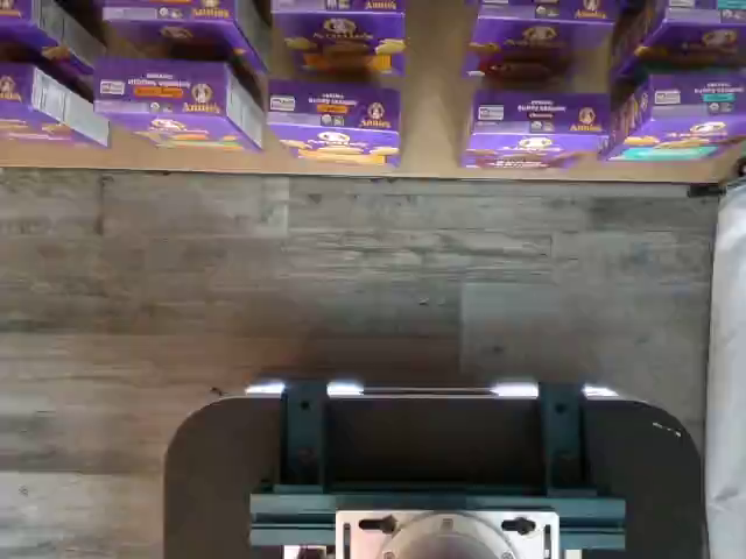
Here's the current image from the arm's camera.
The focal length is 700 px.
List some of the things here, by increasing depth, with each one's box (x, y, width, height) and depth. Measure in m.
1. purple snack box: [604, 72, 142, 89]; 0.736 m
2. purple snack box: [462, 90, 148, 79]; 0.741 m
3. purple snack box: [268, 80, 132, 85]; 0.745 m
4. purple snack box: [94, 58, 172, 92]; 0.752 m
5. purple snack box: [612, 0, 134, 78]; 0.776 m
6. purple snack box: [0, 63, 108, 84]; 0.787 m
7. purple snack box: [100, 0, 170, 73]; 0.793 m
8. purple snack box: [465, 0, 154, 79]; 0.802 m
9. purple snack box: [272, 0, 134, 75]; 0.823 m

